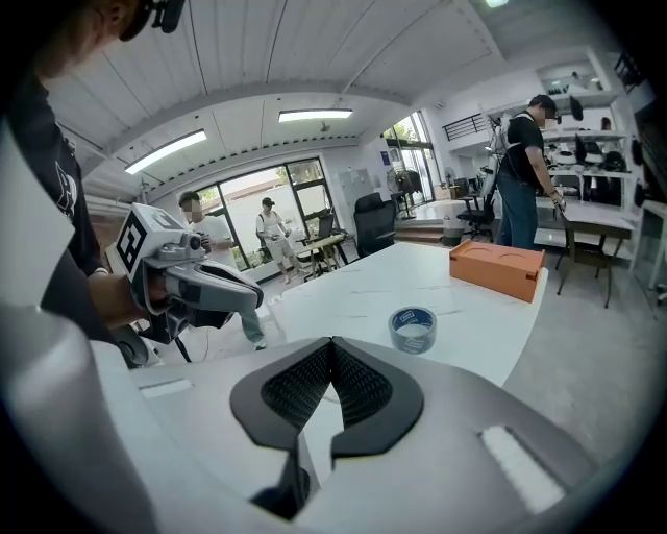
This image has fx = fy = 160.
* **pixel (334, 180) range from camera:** 3.68 metres
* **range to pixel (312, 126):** 2.65 metres
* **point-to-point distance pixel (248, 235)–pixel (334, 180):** 2.49 metres
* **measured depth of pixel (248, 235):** 3.51 metres
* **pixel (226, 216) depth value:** 3.20 metres
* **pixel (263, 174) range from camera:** 3.31 metres
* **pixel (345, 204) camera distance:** 3.71 metres
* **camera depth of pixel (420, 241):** 2.97 metres
